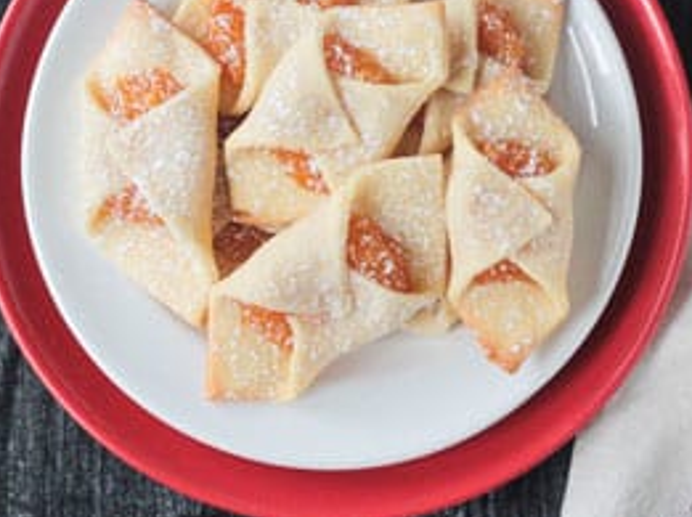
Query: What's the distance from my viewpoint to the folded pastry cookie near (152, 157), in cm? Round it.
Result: 81 cm
